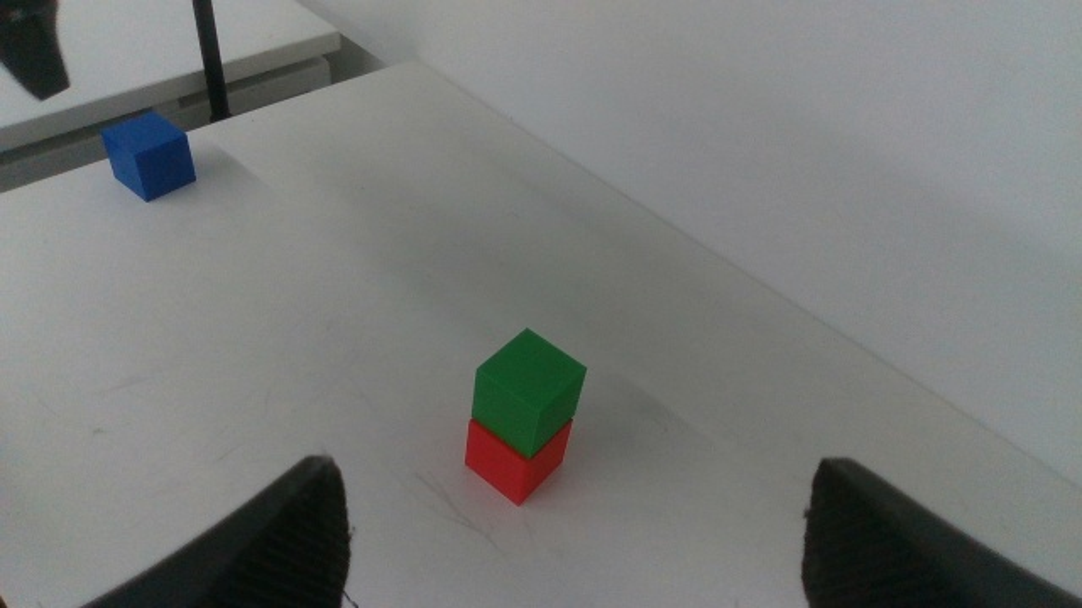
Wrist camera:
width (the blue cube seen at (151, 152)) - 3.0 inches
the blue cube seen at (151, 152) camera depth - 26.7 inches
